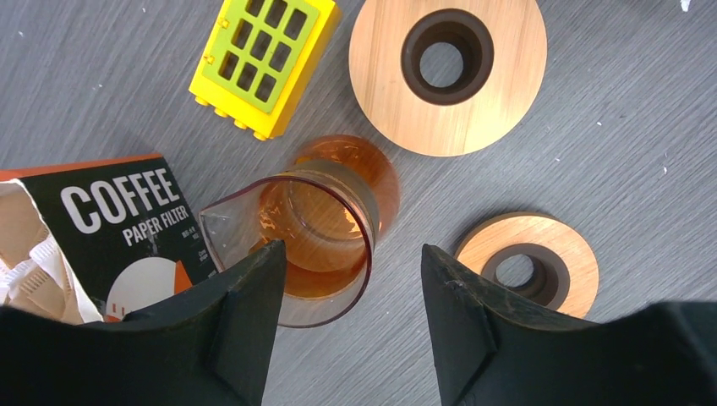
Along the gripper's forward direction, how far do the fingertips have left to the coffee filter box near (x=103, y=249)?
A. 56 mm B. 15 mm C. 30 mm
C
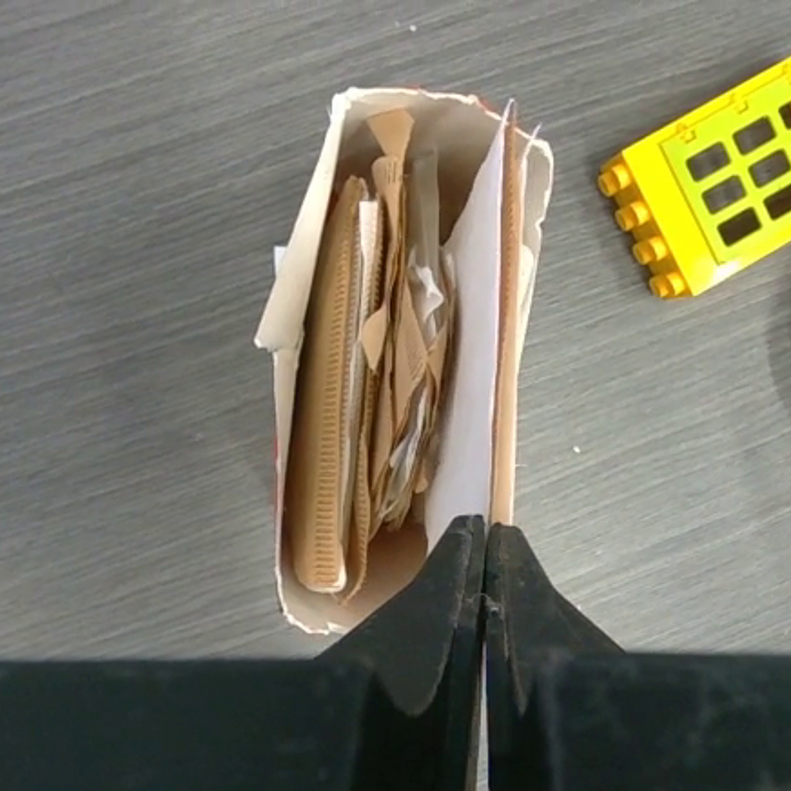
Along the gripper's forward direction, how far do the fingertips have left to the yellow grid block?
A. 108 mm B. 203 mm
B
